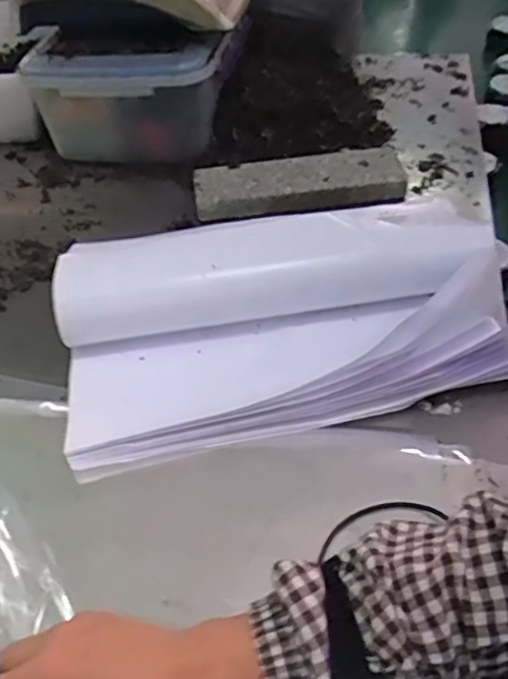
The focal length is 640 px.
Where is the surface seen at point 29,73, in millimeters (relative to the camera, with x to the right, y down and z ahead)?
(-334, -392, 971)

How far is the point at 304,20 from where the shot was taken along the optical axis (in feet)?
4.17

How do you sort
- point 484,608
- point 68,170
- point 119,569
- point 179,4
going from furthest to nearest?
point 68,170 > point 179,4 > point 119,569 > point 484,608

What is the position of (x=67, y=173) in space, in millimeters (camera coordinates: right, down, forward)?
(-302, -267, 1047)

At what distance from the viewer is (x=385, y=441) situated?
620 mm

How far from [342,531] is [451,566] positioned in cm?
19.8

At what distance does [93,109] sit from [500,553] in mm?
894

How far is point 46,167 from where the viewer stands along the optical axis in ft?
3.50

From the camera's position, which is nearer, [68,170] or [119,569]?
[119,569]

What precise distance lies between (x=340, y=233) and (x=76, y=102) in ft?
1.68

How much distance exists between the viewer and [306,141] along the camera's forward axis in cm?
105.3

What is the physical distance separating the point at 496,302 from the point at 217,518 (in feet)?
1.28

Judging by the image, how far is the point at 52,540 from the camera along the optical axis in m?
0.55

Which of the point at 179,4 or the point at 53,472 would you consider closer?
the point at 53,472

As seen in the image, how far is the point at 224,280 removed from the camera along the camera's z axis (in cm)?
72.1

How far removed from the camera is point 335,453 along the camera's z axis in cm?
61.1

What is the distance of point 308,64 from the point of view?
1339 mm

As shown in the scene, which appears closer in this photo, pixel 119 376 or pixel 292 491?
pixel 292 491

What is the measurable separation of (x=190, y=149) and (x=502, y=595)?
32.84 inches

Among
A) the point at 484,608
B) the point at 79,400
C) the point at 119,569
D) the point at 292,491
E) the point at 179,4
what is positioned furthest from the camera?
the point at 179,4

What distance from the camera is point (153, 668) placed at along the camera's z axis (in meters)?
0.35

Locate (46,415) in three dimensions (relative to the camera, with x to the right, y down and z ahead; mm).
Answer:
(-219, 80, 662)

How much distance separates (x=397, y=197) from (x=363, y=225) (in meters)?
0.21
